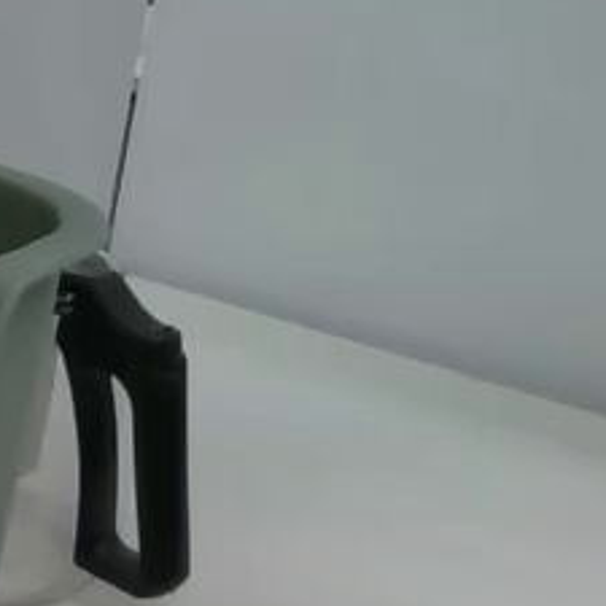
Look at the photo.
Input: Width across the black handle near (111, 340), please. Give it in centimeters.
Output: 3.8
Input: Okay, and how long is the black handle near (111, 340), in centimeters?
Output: 11.0
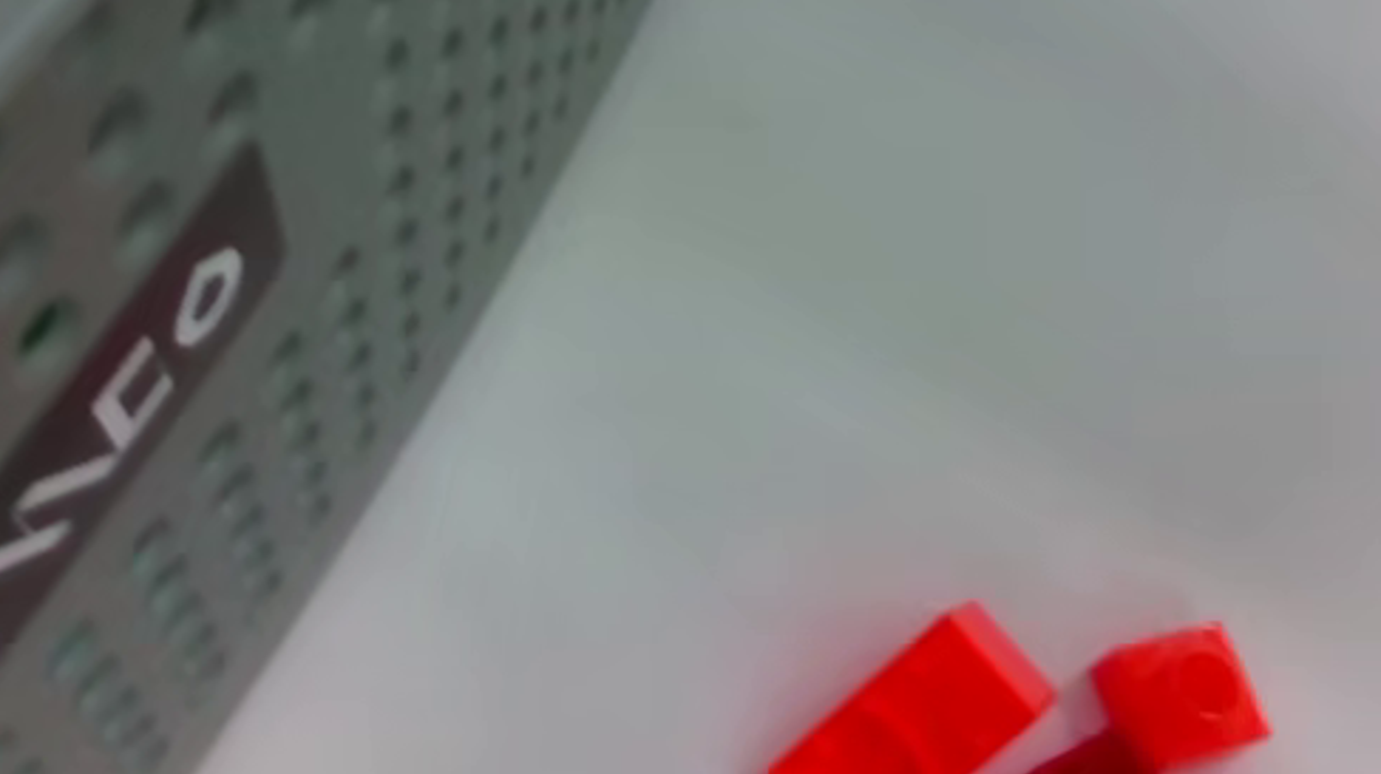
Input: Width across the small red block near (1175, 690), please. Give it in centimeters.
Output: 1.8
